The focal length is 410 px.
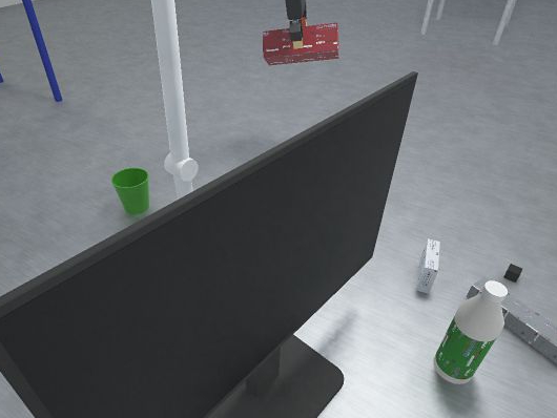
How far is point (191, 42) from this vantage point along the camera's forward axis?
87.44 inches

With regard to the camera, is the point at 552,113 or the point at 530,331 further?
the point at 552,113

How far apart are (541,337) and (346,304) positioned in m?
0.35

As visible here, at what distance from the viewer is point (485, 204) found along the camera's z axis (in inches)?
44.26

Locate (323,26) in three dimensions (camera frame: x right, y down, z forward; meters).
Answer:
(0.113, -0.463, 1.069)

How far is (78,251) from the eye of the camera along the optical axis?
0.93 metres

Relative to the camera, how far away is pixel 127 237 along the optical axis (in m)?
0.29

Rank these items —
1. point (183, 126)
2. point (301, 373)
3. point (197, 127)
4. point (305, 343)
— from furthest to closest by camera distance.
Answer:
1. point (197, 127)
2. point (183, 126)
3. point (305, 343)
4. point (301, 373)

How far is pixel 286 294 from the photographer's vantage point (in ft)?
1.80

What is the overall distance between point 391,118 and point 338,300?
16.44 inches

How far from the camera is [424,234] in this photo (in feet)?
3.33

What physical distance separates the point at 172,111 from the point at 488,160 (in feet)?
3.22

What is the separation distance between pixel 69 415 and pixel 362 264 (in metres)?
0.54

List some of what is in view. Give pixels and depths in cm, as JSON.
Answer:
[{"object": "monitor", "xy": [204, 305], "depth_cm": 40.6}, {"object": "cup", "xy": [136, 194], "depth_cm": 99.9}, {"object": "box", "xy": [312, 43], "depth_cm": 107.6}]

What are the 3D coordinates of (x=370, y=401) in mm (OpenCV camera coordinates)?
(152, 319, 674)

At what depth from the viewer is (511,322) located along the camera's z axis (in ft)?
2.60

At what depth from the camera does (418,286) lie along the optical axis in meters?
0.86

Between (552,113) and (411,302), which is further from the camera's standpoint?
(552,113)
